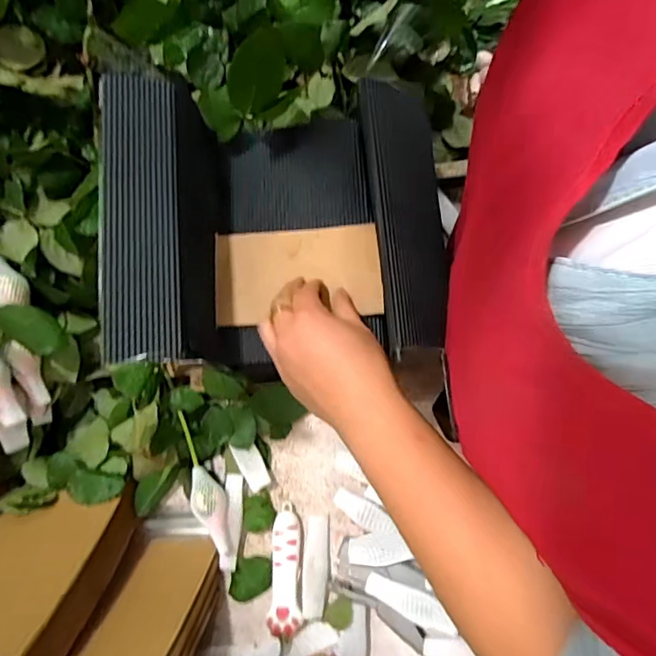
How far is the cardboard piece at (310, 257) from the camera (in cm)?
40.3
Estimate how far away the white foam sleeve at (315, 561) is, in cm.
45.9
